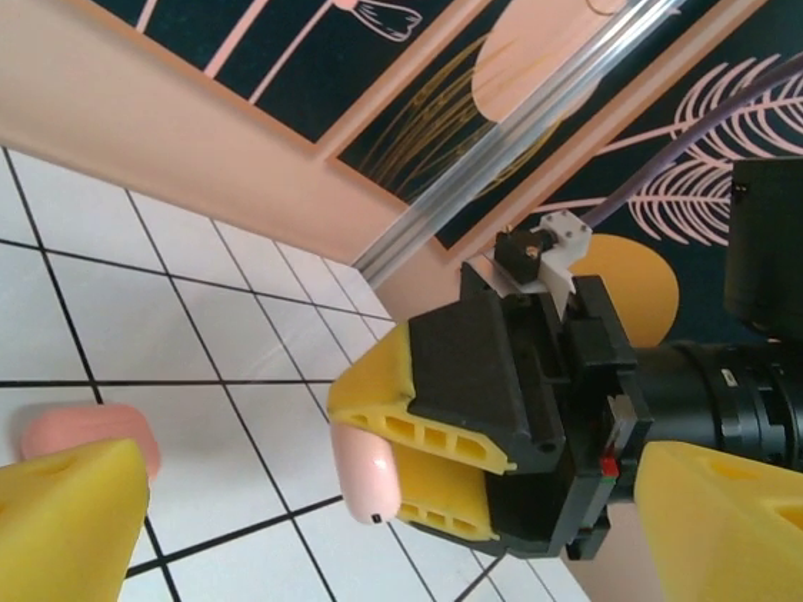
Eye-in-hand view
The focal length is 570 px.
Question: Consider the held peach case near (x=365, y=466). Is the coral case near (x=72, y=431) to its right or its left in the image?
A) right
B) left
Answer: B

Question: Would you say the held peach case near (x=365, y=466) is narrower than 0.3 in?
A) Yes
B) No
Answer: B

